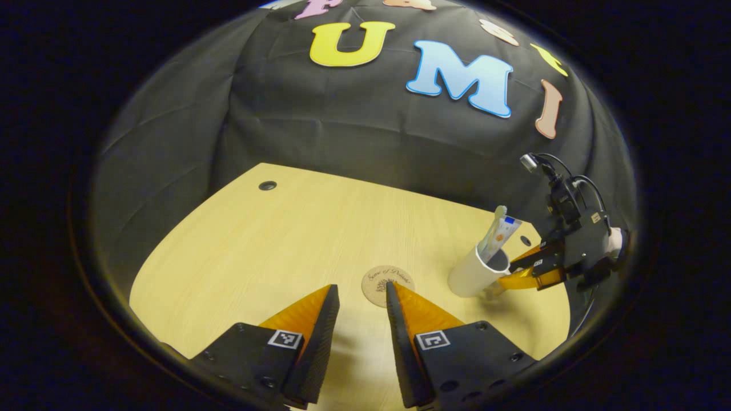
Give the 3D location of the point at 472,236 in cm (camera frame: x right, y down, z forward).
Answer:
(31.0, 8.9, 46.1)

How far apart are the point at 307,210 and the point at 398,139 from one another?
45.5 cm

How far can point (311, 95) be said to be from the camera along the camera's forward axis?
1.965ft

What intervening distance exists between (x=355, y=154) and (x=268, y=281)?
23.73 inches

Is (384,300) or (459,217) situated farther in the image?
(459,217)

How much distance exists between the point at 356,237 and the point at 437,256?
0.643ft

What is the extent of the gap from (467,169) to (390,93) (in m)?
0.454

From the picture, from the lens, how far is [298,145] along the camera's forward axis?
718 mm

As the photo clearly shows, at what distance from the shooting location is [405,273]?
0.338 m

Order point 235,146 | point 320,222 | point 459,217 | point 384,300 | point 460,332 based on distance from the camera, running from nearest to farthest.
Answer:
point 460,332
point 384,300
point 320,222
point 459,217
point 235,146

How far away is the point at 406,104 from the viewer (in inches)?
22.52

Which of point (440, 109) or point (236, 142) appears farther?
point (236, 142)

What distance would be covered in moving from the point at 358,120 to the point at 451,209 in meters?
0.509

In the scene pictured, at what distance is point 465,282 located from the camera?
278mm

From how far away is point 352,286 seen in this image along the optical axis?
11.87 inches

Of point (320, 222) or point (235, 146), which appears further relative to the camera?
point (235, 146)

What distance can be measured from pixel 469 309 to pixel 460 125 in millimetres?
673

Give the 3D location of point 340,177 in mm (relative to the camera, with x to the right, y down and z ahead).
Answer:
(-89, -126, 640)

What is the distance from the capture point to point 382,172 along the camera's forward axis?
72.0 cm

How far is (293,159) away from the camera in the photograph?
29.64 inches

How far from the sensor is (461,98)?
1.660 feet

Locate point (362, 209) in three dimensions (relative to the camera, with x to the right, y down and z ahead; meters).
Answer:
(-0.007, 0.003, 0.500)

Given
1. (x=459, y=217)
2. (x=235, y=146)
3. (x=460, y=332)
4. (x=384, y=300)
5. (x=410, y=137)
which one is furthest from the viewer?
(x=235, y=146)
